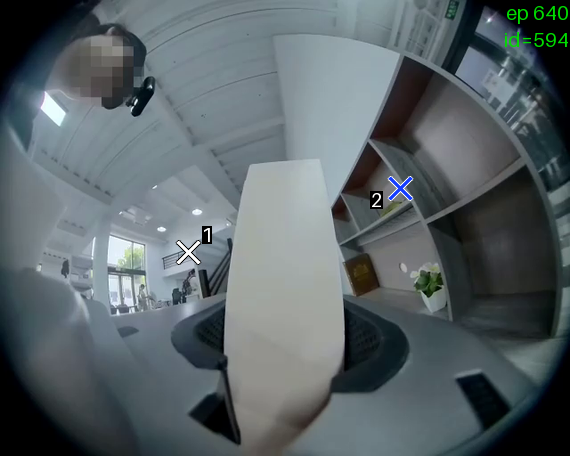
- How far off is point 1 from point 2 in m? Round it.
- Close to 8.3 m.
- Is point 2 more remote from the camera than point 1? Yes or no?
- no
